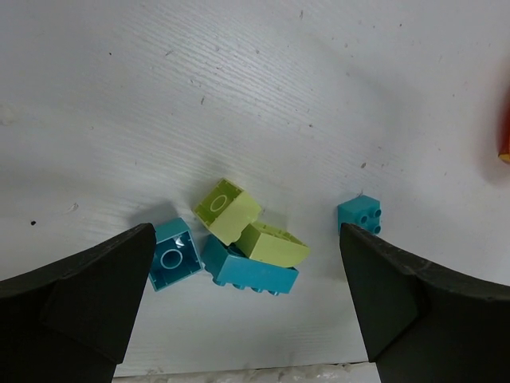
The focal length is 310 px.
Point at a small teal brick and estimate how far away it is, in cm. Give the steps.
Location: (362, 211)
Edge pixels: (338, 213), (380, 215)
Span in pixels = √((380 - 338)² + (215 - 213)²) = 42 px
Actual span ≈ 3.6 cm
Depth = focal length · actual span / span in pixels = 310 · 3.6 / 42 = 26.6 cm
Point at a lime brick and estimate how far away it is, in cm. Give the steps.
Location: (229, 209)
Edge pixels: (209, 231), (245, 192)
Span in pixels = √((245 - 209)² + (231 - 192)²) = 53 px
Actual span ≈ 3.1 cm
Depth = focal length · actual span / span in pixels = 310 · 3.1 / 53 = 18.1 cm
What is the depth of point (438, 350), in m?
0.070
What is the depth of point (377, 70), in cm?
24.6
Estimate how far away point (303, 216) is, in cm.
25.5
